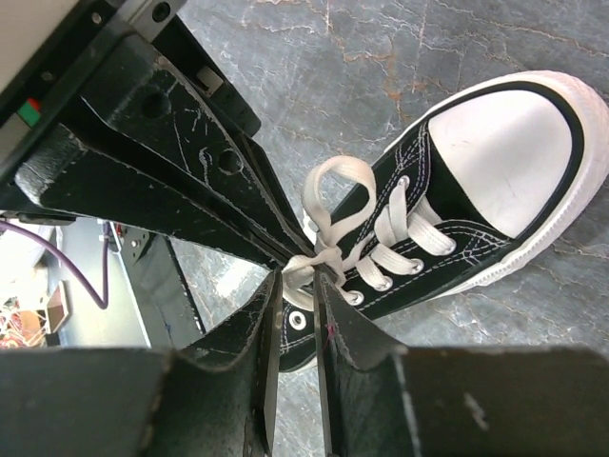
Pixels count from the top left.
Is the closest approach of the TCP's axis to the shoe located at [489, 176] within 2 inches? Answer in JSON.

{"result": false}

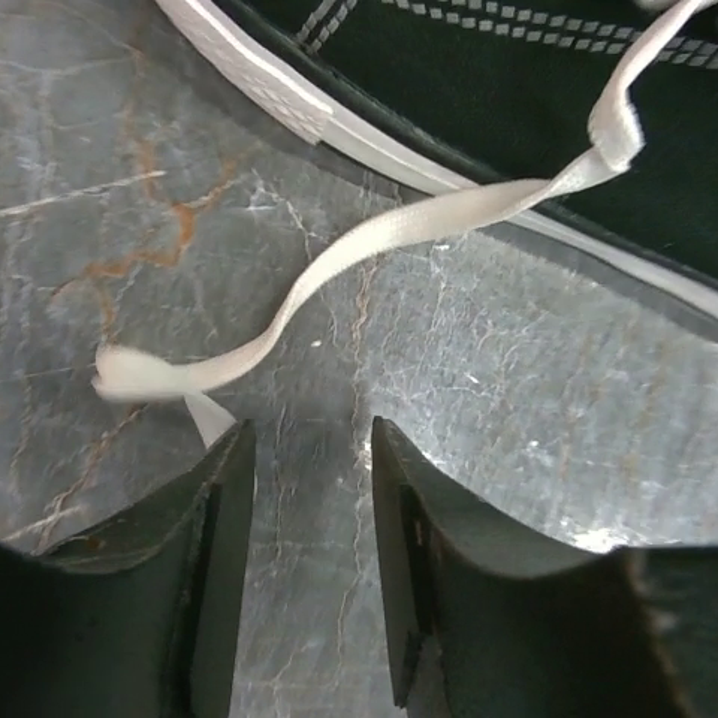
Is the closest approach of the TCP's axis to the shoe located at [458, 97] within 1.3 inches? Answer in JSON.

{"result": false}

